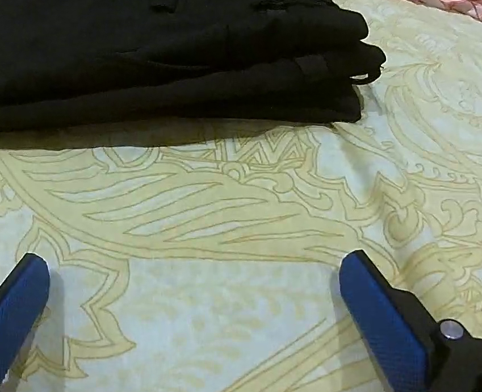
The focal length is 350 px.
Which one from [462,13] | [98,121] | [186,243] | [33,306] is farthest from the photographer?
[462,13]

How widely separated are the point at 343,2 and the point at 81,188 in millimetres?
296

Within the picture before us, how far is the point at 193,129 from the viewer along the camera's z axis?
0.162 m

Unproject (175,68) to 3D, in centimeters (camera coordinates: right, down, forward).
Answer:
(-2.7, -5.3, 13.6)

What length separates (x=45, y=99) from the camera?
0.133 m

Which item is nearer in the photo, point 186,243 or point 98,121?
point 186,243

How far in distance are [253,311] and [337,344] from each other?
3.1cm

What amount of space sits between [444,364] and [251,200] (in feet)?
0.312

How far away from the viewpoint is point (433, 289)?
10.8 cm

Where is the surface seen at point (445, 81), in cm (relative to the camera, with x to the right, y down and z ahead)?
(15.4, -7.8, 21.6)

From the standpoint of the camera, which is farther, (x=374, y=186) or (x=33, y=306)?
(x=374, y=186)

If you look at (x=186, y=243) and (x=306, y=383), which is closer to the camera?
(x=306, y=383)

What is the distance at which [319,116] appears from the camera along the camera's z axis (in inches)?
6.57

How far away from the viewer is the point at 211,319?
0.355ft

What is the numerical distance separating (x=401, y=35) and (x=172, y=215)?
254 mm

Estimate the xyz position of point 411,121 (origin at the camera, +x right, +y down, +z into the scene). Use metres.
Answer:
(0.099, -0.040, 0.181)

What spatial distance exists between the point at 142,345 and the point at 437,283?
0.333 feet

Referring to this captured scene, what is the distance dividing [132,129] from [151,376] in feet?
0.363

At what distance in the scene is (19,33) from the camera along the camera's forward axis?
17.3 cm

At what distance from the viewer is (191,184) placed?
0.465 feet

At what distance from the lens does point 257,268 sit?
0.121 meters

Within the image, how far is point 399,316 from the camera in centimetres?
8.1

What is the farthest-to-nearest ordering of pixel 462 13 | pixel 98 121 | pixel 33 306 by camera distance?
pixel 462 13, pixel 98 121, pixel 33 306
